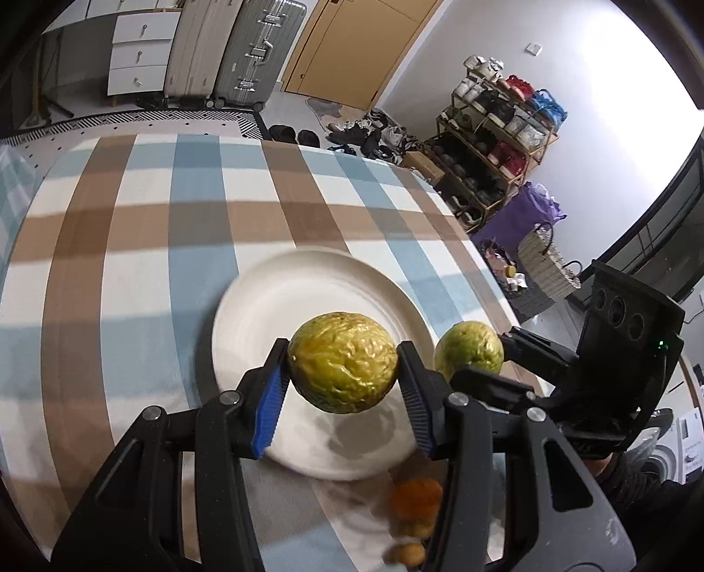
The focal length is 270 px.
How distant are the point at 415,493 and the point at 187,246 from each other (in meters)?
0.289

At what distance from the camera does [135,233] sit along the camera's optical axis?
196 millimetres

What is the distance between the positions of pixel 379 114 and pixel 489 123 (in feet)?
3.550

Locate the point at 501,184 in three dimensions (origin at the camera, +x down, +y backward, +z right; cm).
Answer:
(-60.3, -139.4, 91.6)

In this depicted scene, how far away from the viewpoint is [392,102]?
210.3 cm

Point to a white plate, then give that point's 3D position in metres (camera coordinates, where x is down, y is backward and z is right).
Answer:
(262, 308), at (0.019, -0.215, -0.073)

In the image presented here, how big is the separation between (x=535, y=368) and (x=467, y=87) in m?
1.748

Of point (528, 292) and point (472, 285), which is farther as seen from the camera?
point (528, 292)

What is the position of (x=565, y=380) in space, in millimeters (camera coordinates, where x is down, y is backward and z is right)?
(78, -160, 173)

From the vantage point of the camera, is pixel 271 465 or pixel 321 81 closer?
pixel 271 465

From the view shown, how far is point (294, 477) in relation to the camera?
0.160 m

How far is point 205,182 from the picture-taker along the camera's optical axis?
27.1cm

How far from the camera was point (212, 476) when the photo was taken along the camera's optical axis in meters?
0.048

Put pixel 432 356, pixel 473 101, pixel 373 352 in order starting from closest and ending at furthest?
pixel 373 352
pixel 432 356
pixel 473 101

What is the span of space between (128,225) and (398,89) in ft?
8.583

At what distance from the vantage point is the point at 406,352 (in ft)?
0.368

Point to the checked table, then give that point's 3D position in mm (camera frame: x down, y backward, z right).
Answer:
(143, 229), at (-53, -203, -201)

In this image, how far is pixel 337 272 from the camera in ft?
0.877

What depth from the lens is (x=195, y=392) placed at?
6.37 inches
